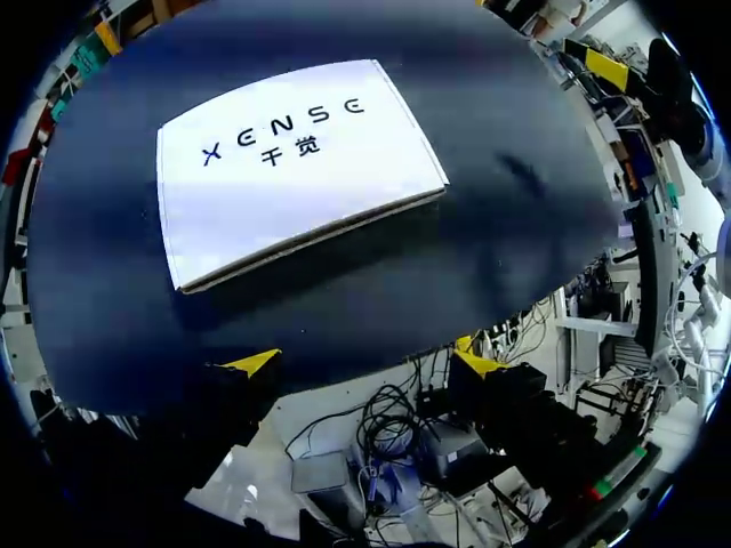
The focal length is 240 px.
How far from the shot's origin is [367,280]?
18.4 cm

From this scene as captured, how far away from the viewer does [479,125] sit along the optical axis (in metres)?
0.217

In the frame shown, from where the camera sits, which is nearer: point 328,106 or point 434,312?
point 328,106

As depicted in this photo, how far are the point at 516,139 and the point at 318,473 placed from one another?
3.603ft

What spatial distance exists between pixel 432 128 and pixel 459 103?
0.220 feet

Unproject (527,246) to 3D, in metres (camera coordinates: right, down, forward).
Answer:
(0.172, -0.024, 0.218)

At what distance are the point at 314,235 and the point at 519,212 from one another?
214 mm

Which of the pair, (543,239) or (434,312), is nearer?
(434,312)

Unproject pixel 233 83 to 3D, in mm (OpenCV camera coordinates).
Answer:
(-141, -195, 169)

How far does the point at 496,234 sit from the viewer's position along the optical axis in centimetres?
21.0

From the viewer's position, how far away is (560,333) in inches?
46.24

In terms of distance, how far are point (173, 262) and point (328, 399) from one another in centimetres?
84.4

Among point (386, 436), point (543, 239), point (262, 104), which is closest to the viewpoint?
point (262, 104)

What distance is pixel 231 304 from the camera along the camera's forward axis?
162 millimetres

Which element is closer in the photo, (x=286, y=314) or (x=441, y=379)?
(x=286, y=314)

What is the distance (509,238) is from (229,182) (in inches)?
9.77

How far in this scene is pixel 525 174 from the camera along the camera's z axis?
0.226m

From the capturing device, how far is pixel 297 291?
174 millimetres

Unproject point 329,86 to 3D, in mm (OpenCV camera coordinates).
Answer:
(-29, -139, 144)

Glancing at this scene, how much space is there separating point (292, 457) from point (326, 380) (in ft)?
3.173

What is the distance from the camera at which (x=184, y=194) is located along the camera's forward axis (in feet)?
0.392

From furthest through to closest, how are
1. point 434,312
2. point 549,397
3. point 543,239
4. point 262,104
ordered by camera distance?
point 543,239
point 434,312
point 262,104
point 549,397

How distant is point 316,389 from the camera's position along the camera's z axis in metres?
0.795
